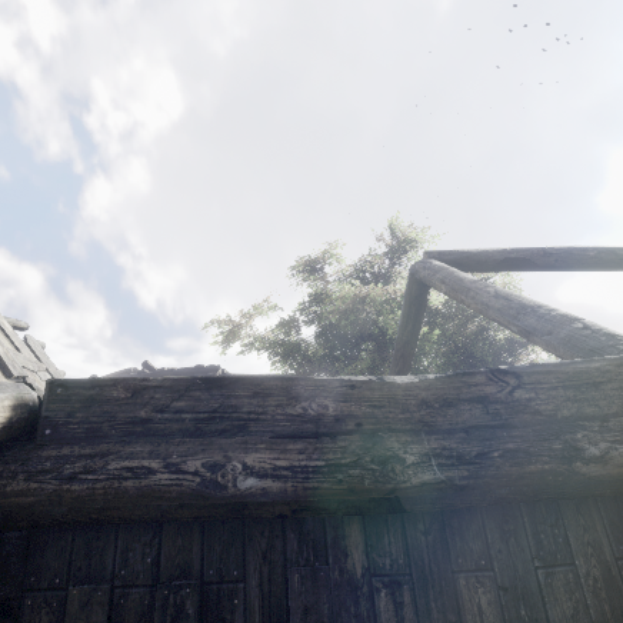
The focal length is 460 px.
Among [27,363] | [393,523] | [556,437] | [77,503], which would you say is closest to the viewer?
[77,503]

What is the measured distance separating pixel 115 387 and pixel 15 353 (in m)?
6.55

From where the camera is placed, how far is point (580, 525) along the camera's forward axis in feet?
9.11

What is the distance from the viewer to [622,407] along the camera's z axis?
3.04m

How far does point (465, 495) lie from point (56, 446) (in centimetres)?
242

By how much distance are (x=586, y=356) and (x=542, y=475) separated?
1775 mm

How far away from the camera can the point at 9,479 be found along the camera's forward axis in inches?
94.6

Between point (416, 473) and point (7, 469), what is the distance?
2.32 meters

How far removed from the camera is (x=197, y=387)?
286 centimetres

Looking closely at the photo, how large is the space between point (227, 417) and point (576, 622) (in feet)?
7.39

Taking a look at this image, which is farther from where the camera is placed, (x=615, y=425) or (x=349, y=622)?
(x=615, y=425)

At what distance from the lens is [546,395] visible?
9.92 ft

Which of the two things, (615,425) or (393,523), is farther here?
(615,425)

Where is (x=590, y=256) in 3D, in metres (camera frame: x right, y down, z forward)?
(5.06, -0.97, 8.69)

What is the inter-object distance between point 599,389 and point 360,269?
1479cm

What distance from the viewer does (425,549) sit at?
264cm

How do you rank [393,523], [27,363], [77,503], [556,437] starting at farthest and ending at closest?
1. [27,363]
2. [556,437]
3. [393,523]
4. [77,503]

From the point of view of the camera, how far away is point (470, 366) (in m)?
15.9

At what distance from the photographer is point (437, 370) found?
15196mm

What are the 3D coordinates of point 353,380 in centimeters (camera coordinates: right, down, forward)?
(27, 46, 299)

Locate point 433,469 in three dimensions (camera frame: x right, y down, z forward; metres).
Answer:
(0.71, 0.94, 2.71)

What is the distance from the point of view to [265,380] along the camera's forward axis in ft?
9.65

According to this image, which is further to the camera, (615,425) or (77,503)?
(615,425)
